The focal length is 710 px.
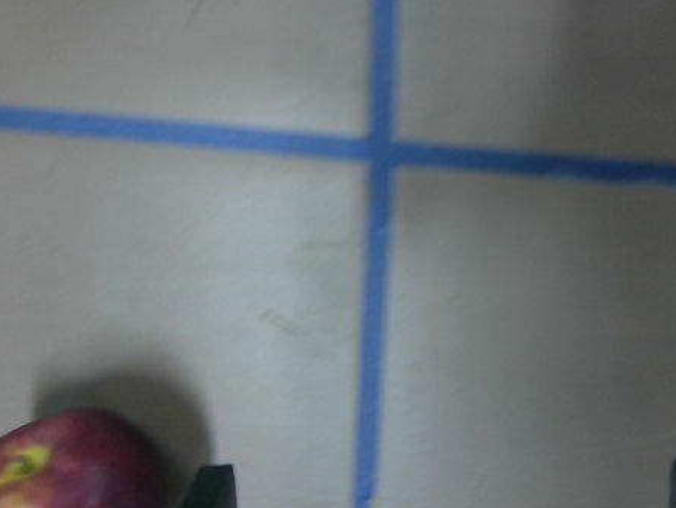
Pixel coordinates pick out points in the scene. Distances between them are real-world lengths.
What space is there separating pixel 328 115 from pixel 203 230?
0.227 feet

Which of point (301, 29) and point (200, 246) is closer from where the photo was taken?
point (301, 29)

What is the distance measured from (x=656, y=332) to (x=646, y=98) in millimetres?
91

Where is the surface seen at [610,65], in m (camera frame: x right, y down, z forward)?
(0.099, -0.068, 0.248)

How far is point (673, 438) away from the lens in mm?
284

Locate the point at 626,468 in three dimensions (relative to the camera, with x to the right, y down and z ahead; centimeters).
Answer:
(11.9, 8.9, 29.1)

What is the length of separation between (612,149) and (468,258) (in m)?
0.07

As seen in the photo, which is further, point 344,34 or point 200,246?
point 200,246

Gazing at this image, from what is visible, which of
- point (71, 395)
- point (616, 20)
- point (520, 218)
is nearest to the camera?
point (616, 20)

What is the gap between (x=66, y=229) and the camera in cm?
29.8

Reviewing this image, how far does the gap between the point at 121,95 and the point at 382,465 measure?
0.18m

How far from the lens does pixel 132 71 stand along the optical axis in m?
0.28

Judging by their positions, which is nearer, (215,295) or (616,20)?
(616,20)

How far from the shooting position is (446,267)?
278 millimetres

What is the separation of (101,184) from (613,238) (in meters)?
0.20

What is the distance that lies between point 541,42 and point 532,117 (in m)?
0.03

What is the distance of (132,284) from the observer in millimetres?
300

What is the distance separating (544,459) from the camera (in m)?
0.29

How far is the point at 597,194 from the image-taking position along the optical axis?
262mm

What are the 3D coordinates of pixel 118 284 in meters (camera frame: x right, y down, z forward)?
(-0.090, 0.012, 0.301)

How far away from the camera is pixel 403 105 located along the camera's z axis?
0.26 meters

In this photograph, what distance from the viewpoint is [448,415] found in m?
0.30

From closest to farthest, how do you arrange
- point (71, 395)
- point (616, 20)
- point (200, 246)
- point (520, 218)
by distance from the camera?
point (616, 20)
point (520, 218)
point (200, 246)
point (71, 395)
